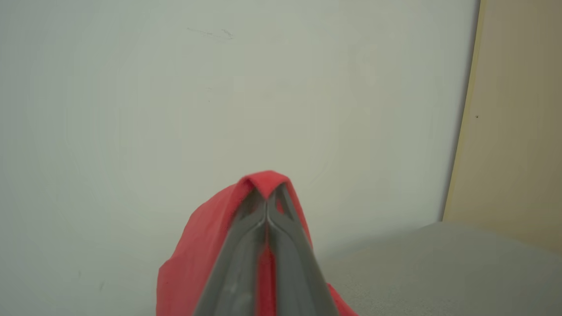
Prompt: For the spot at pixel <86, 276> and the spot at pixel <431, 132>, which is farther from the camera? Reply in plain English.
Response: Of the spot at pixel <86, 276> and the spot at pixel <431, 132>, the one sitting further away is the spot at pixel <431, 132>.

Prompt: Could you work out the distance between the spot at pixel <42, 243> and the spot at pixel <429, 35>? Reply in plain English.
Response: A straight line from the spot at pixel <42, 243> to the spot at pixel <429, 35> would be 96.1 centimetres long.

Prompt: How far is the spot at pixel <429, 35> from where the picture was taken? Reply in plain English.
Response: The spot at pixel <429, 35> sits 64.5 centimetres from the camera.

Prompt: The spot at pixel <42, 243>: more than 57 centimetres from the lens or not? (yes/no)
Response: No.

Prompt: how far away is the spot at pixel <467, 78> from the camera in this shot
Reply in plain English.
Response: The picture puts the spot at pixel <467, 78> at a depth of 74.3 centimetres.

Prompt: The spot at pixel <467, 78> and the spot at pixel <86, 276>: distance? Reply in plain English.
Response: The spot at pixel <86, 276> lies at a distance from the spot at pixel <467, 78> of about 109.6 centimetres.

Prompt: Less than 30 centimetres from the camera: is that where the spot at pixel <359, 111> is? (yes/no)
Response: No.

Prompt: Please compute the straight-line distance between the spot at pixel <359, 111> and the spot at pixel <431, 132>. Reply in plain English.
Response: The estimated distance from the spot at pixel <431, 132> to the spot at pixel <359, 111> is 28.6 centimetres.

